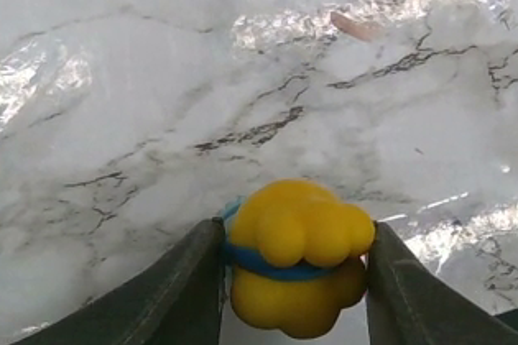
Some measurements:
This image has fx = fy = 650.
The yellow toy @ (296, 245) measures 0.027 m across.
